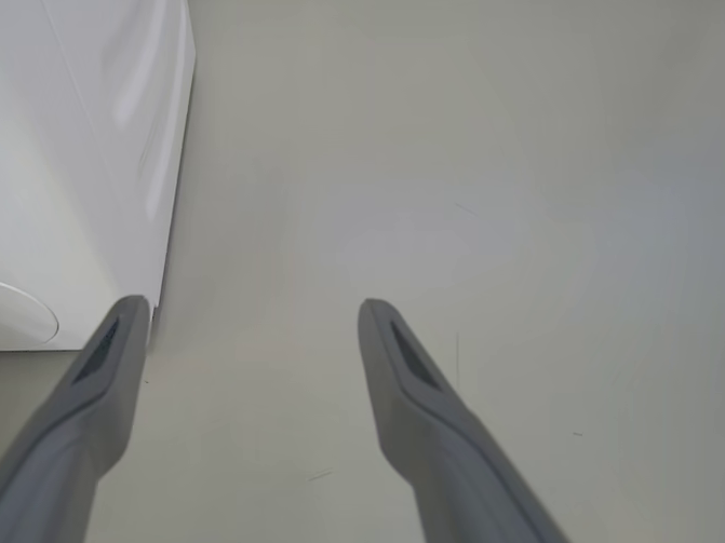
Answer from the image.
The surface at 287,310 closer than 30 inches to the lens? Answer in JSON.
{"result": true}
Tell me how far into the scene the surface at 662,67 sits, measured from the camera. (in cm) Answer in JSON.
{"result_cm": 65.3}
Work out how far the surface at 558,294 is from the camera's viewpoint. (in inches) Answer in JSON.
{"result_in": 18.2}
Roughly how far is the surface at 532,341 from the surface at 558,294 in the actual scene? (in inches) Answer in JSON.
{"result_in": 2.0}
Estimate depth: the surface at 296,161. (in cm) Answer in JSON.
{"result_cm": 53.3}
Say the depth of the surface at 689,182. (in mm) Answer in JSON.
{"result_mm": 545}
